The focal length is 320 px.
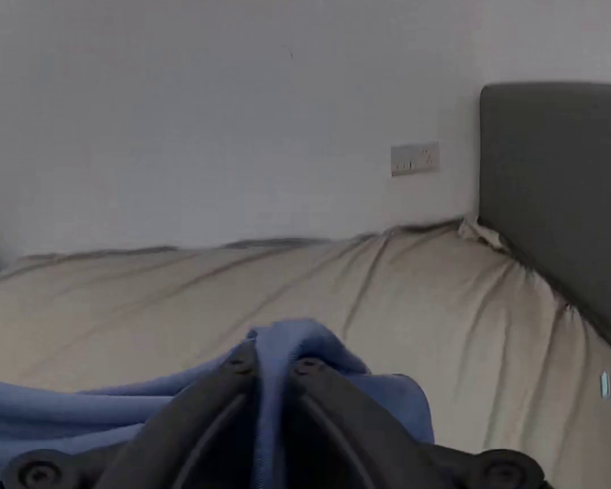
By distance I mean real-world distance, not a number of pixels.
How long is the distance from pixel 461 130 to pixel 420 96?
0.630 ft

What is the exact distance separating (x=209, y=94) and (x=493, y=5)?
3.386 ft

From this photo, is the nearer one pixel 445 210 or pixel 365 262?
pixel 365 262

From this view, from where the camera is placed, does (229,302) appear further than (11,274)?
No

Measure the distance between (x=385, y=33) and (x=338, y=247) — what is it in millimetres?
702

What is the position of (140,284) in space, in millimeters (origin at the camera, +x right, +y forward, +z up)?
(-498, 895, -129)

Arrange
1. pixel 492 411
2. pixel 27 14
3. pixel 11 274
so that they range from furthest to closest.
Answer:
pixel 11 274, pixel 27 14, pixel 492 411

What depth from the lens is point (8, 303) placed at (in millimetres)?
772

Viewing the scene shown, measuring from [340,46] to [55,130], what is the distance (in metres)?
1.081

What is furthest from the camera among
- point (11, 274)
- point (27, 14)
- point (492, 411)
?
point (11, 274)

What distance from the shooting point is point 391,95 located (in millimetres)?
936

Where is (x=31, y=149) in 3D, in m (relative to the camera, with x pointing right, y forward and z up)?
(-1.097, 0.945, 0.359)

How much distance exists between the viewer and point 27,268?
101.4 centimetres

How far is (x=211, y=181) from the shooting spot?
1.042 meters

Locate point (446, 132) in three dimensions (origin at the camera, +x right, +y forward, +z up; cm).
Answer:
(48.5, 98.8, 36.4)

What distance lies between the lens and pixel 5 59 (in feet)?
2.513

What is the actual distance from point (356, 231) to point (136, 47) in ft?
3.256

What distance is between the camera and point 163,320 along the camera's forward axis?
727 mm

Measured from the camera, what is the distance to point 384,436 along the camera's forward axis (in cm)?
6.5

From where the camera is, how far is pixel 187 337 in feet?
2.197

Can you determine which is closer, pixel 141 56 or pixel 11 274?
pixel 141 56

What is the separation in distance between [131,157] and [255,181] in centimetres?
45.6

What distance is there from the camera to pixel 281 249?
3.507 feet
